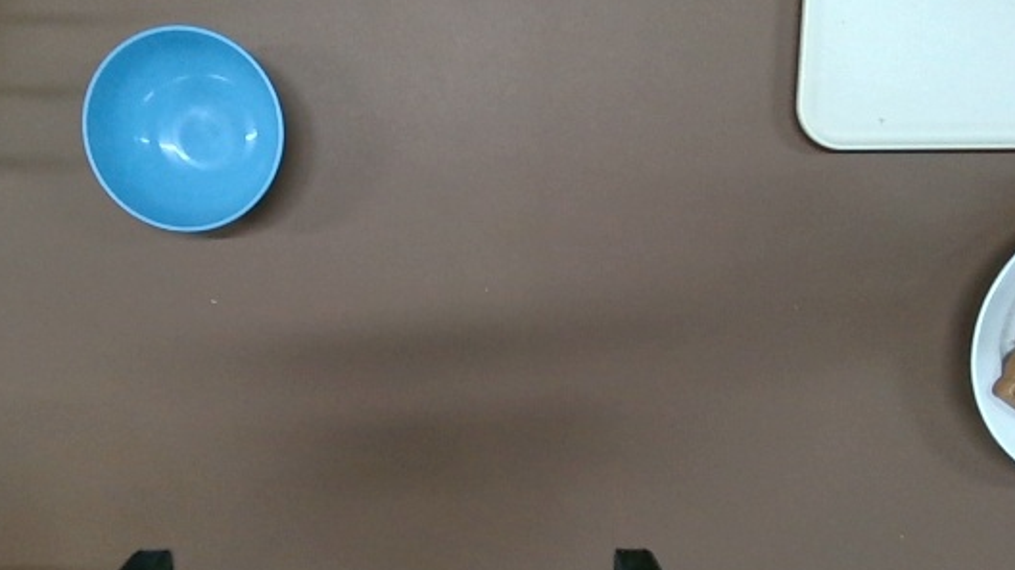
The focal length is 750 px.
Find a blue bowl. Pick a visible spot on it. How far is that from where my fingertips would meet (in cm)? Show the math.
Where the fingertips would meet: at (396, 566), depth ≈ 16.4 cm
Blue bowl: at (185, 131), depth ≈ 52.7 cm
Ahead = object depth - fingertip depth = 52.7 - 16.4 = 36.3 cm
Right of the fingertips ≈ -17.3 cm
Down from the fingertips ≈ -17.1 cm
Distance = √(ahead² + right² + down²) = √(36.3² + (-17.3)² + (-17.1)²) = 43.7 cm
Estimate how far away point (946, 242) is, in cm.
54.6
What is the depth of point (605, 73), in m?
0.53
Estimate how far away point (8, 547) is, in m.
0.58
